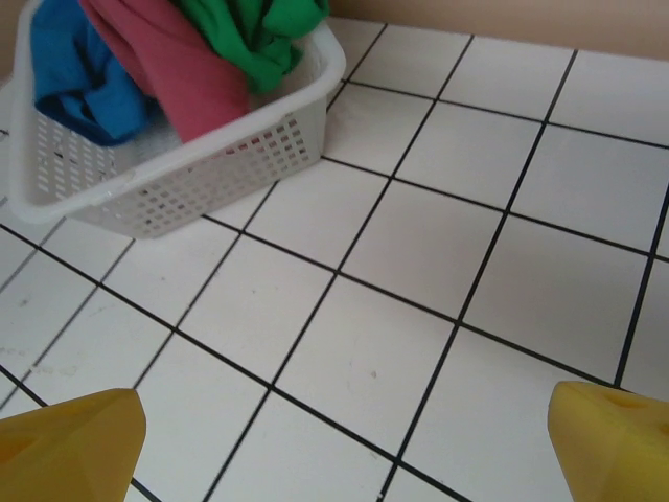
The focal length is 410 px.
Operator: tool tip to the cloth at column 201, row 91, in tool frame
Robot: In the tool frame, the cloth at column 201, row 91 is offset from the fingertips by 0.102 m left, 0.045 m up and 0.260 m forward.
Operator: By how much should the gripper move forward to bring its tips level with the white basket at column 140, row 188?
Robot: In the pointing direction, the distance still to close between the jaws and the white basket at column 140, row 188 is 0.221 m.
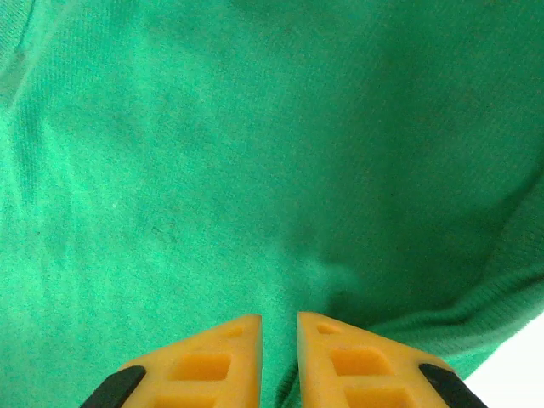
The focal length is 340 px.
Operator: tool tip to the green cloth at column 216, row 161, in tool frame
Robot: In the tool frame, the green cloth at column 216, row 161 is offset from the fingertips by 0.023 m left, 0.032 m up and 0.050 m forward.
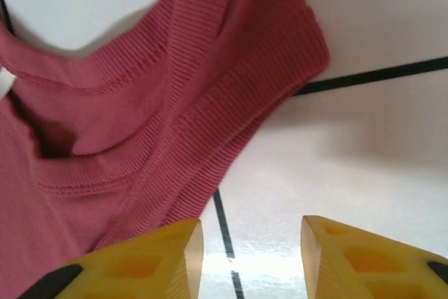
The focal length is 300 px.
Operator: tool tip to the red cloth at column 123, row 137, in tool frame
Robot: In the tool frame, the red cloth at column 123, row 137 is offset from the fingertips by 0.061 m left, 0.001 m up and 0.059 m forward.
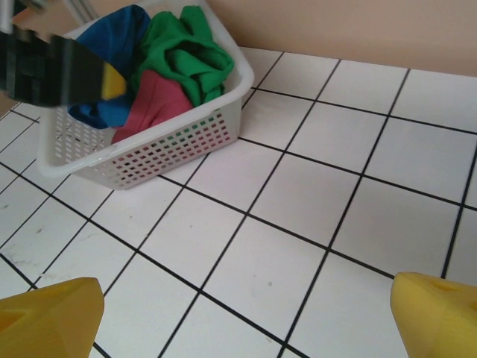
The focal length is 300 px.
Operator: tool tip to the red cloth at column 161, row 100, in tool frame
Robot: In the tool frame, the red cloth at column 161, row 100 is offset from the fingertips by 0.095 m left, 0.003 m up and 0.289 m forward.
